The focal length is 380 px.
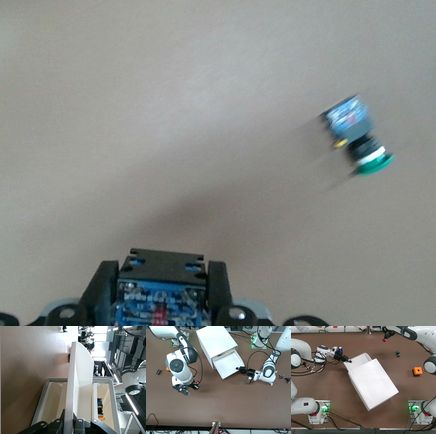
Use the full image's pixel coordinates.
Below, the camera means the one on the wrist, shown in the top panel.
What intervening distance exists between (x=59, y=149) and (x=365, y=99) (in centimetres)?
33.9

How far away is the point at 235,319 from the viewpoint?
4.57 inches

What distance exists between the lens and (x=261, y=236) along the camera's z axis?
1.405 ft

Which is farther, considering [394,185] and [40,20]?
[394,185]

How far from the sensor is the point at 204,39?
0.40 metres

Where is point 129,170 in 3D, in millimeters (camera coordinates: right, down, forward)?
(-99, 8, 414)

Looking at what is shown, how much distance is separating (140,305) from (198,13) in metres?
0.34

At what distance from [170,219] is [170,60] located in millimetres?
175

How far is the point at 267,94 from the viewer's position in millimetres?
412

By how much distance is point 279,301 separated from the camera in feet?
1.43

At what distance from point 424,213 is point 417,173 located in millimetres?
45

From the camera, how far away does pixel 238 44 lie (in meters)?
0.41

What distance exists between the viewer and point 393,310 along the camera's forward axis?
443 mm

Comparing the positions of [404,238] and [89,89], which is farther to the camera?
[404,238]

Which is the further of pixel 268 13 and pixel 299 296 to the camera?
pixel 299 296

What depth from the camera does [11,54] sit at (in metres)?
0.40

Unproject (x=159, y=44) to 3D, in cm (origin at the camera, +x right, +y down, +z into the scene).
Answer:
(-6.4, -12.9, 40.1)

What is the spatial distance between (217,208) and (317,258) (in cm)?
12.5

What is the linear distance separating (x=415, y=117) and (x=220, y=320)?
1.263 ft

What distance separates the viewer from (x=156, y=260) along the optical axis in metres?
0.16

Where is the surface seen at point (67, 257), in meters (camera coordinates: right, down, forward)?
(-0.171, 0.107, 0.421)
